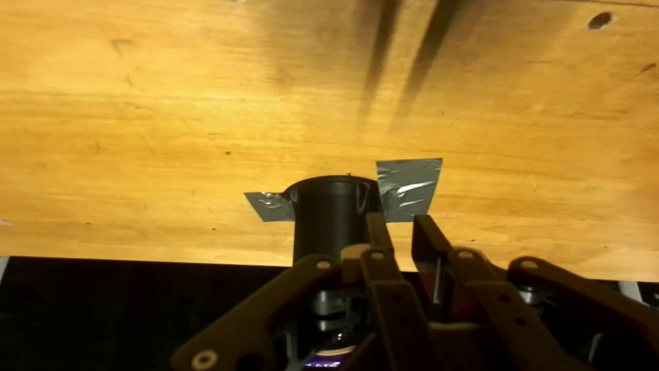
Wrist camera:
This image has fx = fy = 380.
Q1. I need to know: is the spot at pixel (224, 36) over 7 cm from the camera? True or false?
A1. True

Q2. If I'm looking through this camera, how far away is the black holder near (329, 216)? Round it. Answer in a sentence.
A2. In this image, the depth of the black holder near (329, 216) is roughly 30 cm.

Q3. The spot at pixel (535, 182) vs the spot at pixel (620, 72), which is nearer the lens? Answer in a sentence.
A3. Between the spot at pixel (620, 72) and the spot at pixel (535, 182), the nearer to the camera turns out to be the spot at pixel (620, 72).

